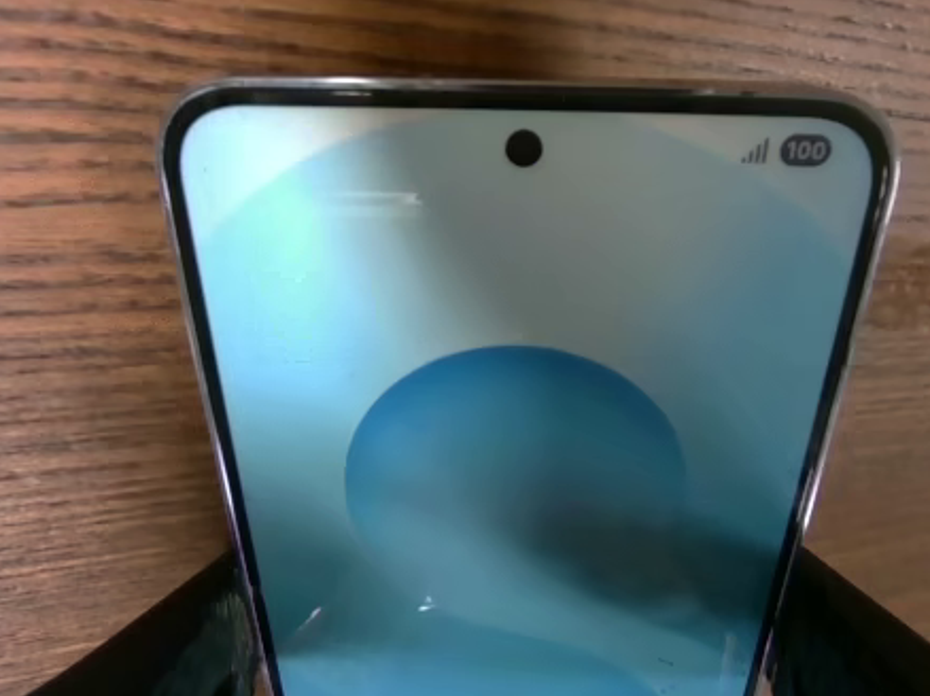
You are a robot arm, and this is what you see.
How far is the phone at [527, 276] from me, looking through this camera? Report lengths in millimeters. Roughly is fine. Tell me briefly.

I'd estimate 65 millimeters.

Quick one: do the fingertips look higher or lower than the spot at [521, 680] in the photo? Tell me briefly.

The fingertips are higher in the photo.

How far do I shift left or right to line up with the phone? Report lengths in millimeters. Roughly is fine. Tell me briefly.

2 millimeters to the right or so.

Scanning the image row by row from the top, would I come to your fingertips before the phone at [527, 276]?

No.

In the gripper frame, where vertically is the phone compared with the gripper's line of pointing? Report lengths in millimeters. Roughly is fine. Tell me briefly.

49 millimeters up relative to the gripper axis.

